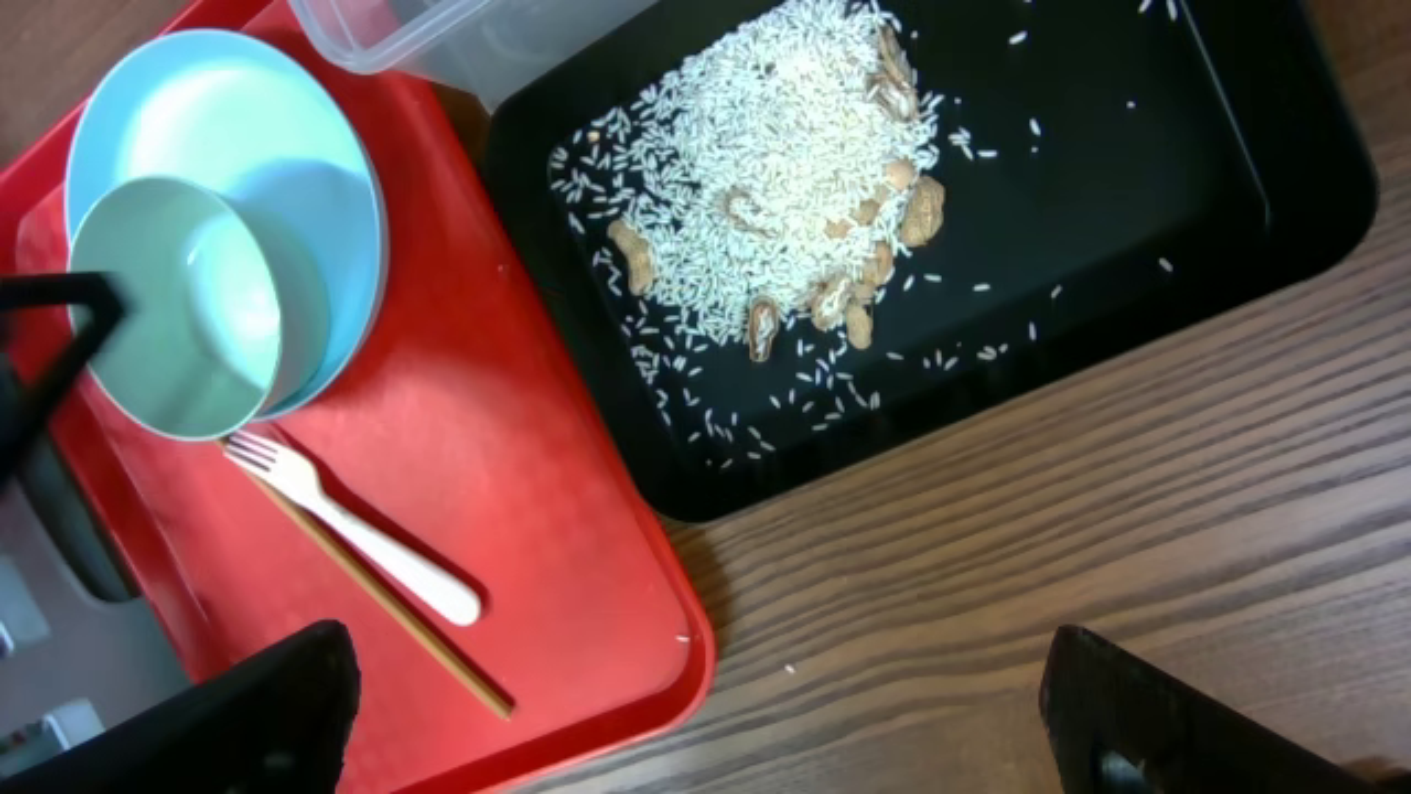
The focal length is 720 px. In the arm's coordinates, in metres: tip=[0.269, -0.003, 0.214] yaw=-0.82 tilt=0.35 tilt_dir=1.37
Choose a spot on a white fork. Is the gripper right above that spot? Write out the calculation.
White fork: pixel (267, 459)
Spot straight below the gripper: (807, 402)
Offset right in the image ≈ -0.281 m
Offset up in the image ≈ -0.043 m
Image right, in the arm's axes = (cos(yaw), sin(yaw)) = (cos(-0.82), sin(-0.82)) = (0.682, -0.731)
Image up, in the arm's axes = (-sin(yaw), cos(yaw)) = (0.731, 0.682)
Move = offset right × image right + offset up × image up = -0.281 × (0.682, -0.731) + (-0.043) × (0.731, 0.682) = (-0.223, 0.176) m
Goal = tip + move = (0.269, -0.003) + (-0.223, 0.176) = (0.046, 0.173) m
Distance to move = √((-0.223)² + 0.176²) = 0.284 m
Lined up (within 0.02 m)? 0.284 ≥ 0.02, so no
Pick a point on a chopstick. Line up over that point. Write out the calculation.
Chopstick: pixel (340, 554)
Spot straight below the gripper: (807, 402)
Offset right in the image ≈ -0.240 m
Offset up in the image ≈ -0.092 m
Image right, in the arm's axes = (cos(yaw), sin(yaw)) = (cos(-0.82), sin(-0.82)) = (0.682, -0.731)
Image up, in the arm's axes = (-sin(yaw), cos(yaw)) = (0.731, 0.682)
Move = offset right × image right + offset up × image up = -0.240 × (0.682, -0.731) + (-0.092) × (0.731, 0.682) = (-0.231, 0.113) m
Goal = tip + move = (0.269, -0.003) + (-0.231, 0.113) = (0.038, 0.110) m
Distance to move = √((-0.231)² + 0.113²) = 0.257 m
Lined up to begin with (within 0.02 m)? 0.257 ≥ 0.02, so no
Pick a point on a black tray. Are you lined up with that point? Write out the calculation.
Black tray: pixel (1213, 179)
Spot straight below the gripper: (807, 402)
Offset right in the image ≈ 0.148 m
Offset up in the image ≈ 0.091 m
Image right, in the arm's axes = (cos(yaw), sin(yaw)) = (cos(-0.82), sin(-0.82)) = (0.682, -0.731)
Image up, in the arm's axes = (-sin(yaw), cos(yaw)) = (0.731, 0.682)
Move = offset right × image right + offset up × image up = 0.148 × (0.682, -0.731) + 0.091 × (0.731, 0.682) = (0.167, -0.046) m
Goal = tip + move = (0.269, -0.003) + (0.167, -0.046) = (0.436, -0.049) m
Distance to move = √(0.167² + (-0.046)²) = 0.173 m
Lined up (within 0.02 m)? 0.173 ≥ 0.02, so no
